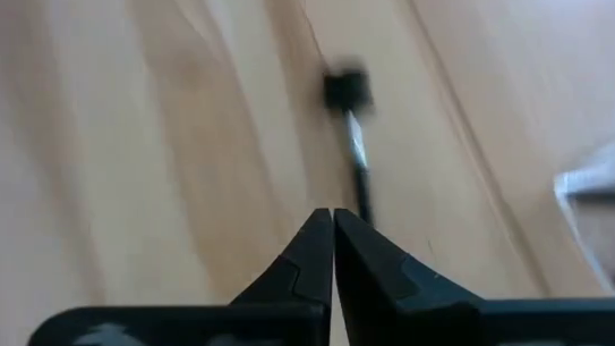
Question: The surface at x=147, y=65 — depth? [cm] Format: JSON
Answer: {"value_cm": 18.1}

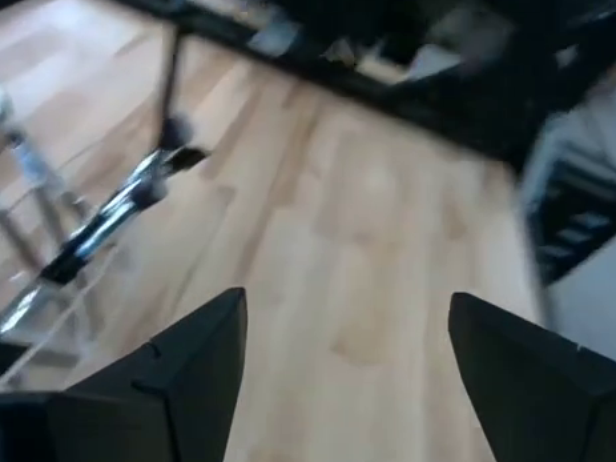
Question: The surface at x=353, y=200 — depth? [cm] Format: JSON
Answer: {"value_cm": 51.4}

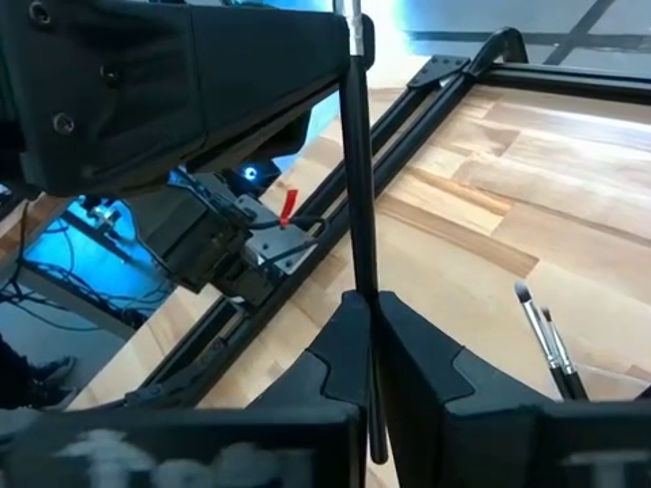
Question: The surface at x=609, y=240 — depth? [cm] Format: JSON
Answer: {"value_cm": 34.4}

